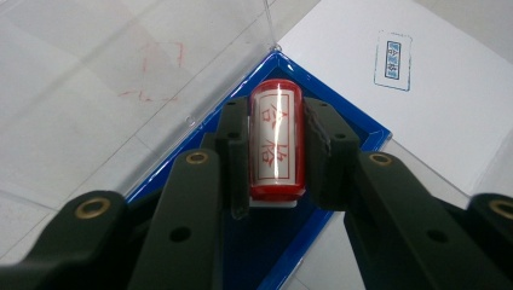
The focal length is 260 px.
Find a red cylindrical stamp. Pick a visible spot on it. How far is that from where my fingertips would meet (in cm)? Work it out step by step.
Where the fingertips would meet: pixel (268, 133), depth ≈ 10.8 cm
Red cylindrical stamp: pixel (276, 148), depth ≈ 10.2 cm
Ahead = object depth − fingertip depth = 10.2 − 10.8 = -0.6 cm
Right of the fingertips ≈ 0.3 cm
Down from the fingertips ≈ 0.6 cm
Total distance = √(ahead² + right² + down²) = √((-0.6)² + 0.3² + 0.6²) = 0.9 cm
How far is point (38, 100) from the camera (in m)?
0.16
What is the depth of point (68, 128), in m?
0.15
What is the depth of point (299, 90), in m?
0.11
